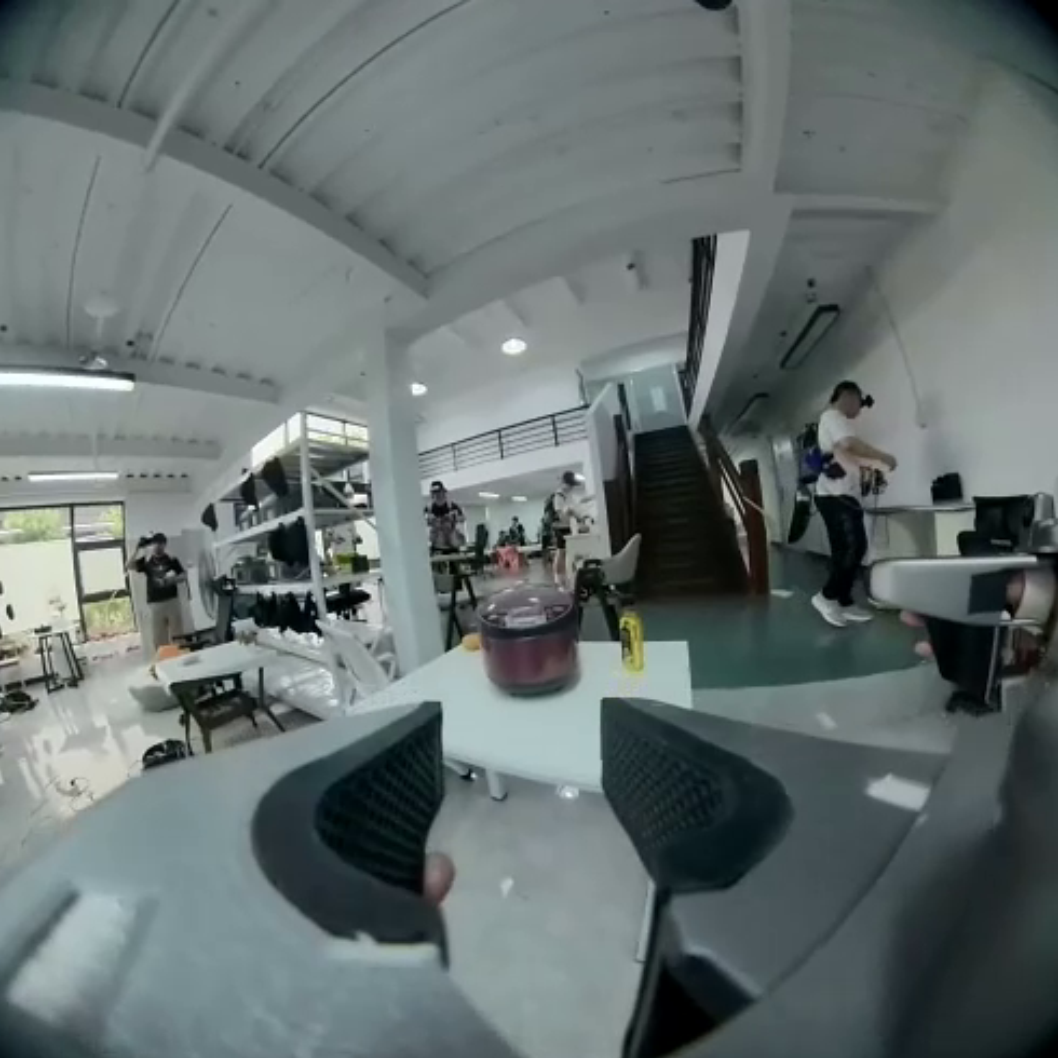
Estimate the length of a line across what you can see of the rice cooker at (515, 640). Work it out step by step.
Physical size ≈ 21.9 cm
Edges: (480, 640), (577, 640)
Size in the image = 577 - 480 = 97 px
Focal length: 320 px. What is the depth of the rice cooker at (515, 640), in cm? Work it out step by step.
Depth = focal length · physical size / size in the image = 320 · 21.9 / 97 = 72.2 cm
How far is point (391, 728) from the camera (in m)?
0.072
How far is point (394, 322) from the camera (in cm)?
183.7
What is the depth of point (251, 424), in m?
2.886
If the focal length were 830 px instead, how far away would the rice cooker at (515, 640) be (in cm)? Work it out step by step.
Depth = focal length · physical size / size in the image = 830 · 21.9 / 97 = 187.4 cm
